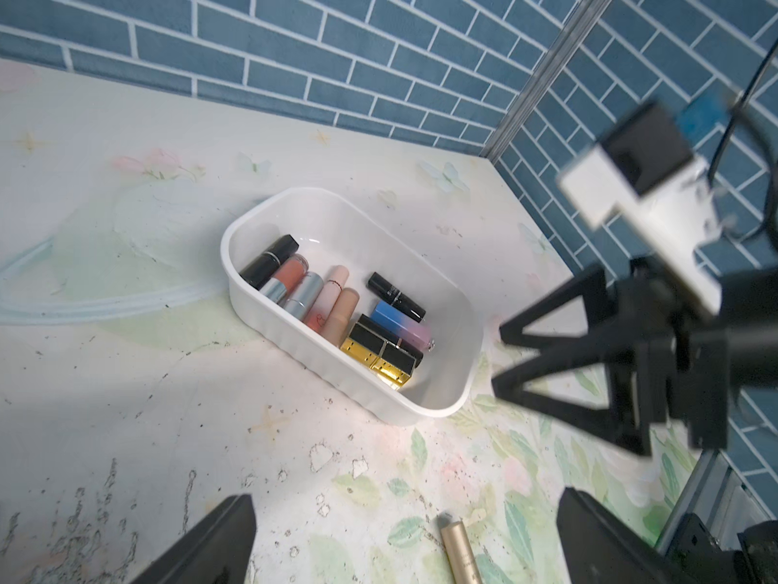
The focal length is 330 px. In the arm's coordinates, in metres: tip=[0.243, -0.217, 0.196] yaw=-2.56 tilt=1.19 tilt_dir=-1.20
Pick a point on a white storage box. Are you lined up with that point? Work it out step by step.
White storage box: at (224, 247)
Going straight down, the gripper lands at: (275, 552)
Error right in the picture ≈ -0.095 m
Error up in the picture ≈ 0.178 m
Picture right, in the arm's axes = (cos(yaw), sin(yaw)) = (cos(-2.56), sin(-2.56)) = (-0.836, -0.549)
Picture up, in the arm's axes = (-sin(yaw), cos(yaw)) = (0.549, -0.836)
Move = error right × picture right + error up × picture up = -0.095 × (-0.836, -0.549) + 0.178 × (0.549, -0.836) = (0.177, -0.097) m
Target = tip + move = (0.243, -0.217) + (0.177, -0.097) = (0.420, -0.314) m
Distance to move = √(0.177² + (-0.097)²) = 0.202 m
Lined up (within 0.02 m)? 0.202 ≥ 0.02, so no
